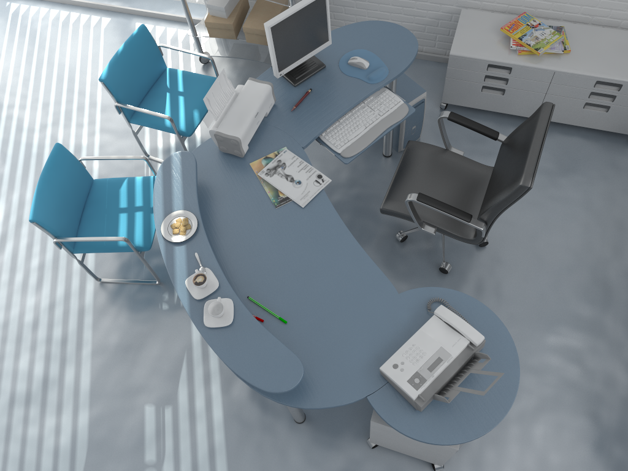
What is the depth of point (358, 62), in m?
2.890
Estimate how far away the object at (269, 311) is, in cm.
227.0
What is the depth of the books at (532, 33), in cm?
324.8
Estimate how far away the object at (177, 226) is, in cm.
233.7
